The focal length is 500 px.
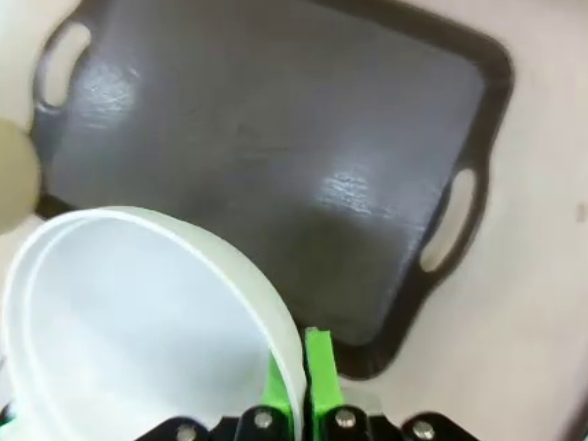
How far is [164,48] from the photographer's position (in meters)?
0.426

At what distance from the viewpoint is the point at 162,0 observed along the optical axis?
0.427 metres

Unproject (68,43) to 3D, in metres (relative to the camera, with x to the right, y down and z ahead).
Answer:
(-0.223, -0.176, 0.439)

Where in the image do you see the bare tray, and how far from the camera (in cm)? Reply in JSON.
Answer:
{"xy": [261, 149], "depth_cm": 40.8}

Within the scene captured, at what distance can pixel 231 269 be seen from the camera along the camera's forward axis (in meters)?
0.125

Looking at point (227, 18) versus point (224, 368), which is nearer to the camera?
point (224, 368)

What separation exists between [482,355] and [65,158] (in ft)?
1.385

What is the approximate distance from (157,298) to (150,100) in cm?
31.4

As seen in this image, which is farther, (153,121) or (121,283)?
(153,121)

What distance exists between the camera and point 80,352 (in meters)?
0.164

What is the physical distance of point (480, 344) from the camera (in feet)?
1.240

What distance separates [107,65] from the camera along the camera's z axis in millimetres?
439

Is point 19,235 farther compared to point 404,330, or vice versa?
point 19,235

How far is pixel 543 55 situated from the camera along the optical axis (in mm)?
359

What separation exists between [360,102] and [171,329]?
0.916ft

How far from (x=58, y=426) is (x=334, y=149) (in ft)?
0.974

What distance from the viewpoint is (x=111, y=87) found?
0.439 m

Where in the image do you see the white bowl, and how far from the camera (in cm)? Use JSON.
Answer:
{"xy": [146, 326], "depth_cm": 16.3}

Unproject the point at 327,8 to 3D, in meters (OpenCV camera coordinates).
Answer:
(0.028, -0.178, 0.393)
